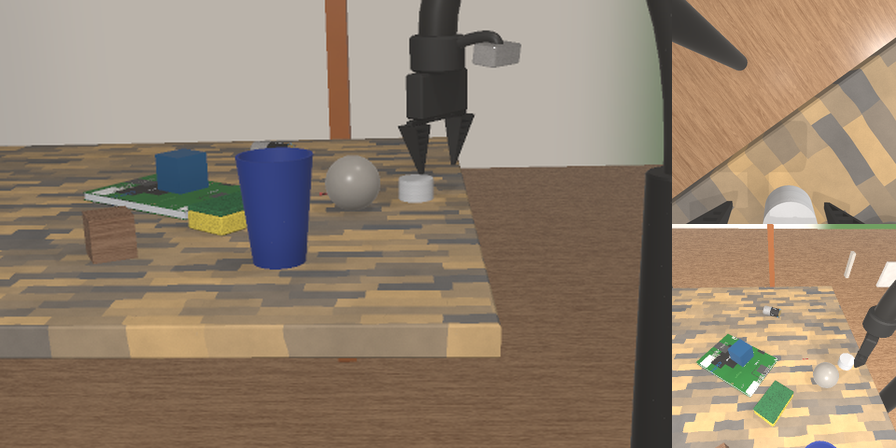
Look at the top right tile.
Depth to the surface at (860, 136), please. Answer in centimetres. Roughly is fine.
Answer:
about 17 centimetres
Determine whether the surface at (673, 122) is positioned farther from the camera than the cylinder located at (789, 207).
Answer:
yes
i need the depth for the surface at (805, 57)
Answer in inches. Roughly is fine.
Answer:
about 43 inches
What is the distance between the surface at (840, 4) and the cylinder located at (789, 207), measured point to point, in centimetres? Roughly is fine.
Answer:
about 115 centimetres
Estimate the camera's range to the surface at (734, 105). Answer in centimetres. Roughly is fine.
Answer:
about 111 centimetres
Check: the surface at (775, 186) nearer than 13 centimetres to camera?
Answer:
no
